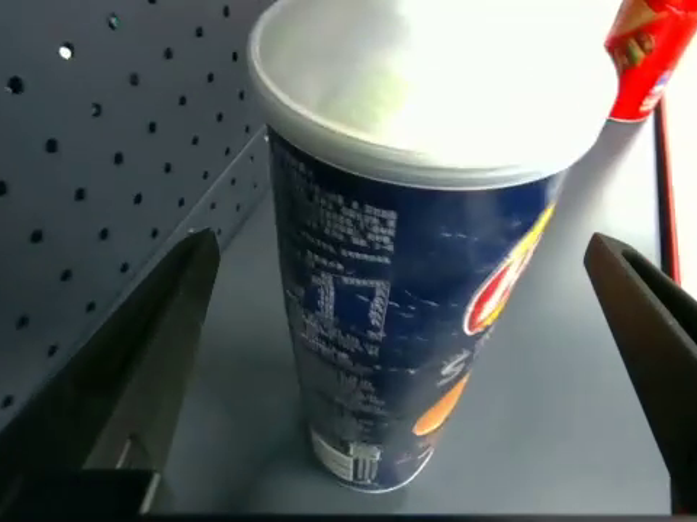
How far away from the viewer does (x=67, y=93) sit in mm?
203

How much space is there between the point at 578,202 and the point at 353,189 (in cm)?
33.6

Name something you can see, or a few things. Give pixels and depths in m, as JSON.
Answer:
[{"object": "blue chips can", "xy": [400, 303], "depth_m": 0.107}]

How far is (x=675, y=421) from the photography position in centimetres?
8.7

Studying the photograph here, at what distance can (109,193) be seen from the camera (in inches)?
9.32

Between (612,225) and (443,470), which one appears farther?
(612,225)

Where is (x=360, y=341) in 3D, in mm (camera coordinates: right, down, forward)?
(3, 21, 121)

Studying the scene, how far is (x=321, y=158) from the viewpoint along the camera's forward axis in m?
0.084

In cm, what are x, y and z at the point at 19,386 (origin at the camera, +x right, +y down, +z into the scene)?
(-14.2, 5.5, 21.3)

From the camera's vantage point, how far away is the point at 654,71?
38.6 centimetres

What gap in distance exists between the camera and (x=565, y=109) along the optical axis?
8.2cm

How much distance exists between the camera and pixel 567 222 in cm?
35.3

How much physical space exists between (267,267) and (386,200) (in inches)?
10.07

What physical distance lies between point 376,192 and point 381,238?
0.038ft

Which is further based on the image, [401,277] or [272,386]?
[272,386]

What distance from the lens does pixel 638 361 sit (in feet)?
0.325

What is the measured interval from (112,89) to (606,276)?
219 millimetres

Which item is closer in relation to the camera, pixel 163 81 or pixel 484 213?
pixel 484 213
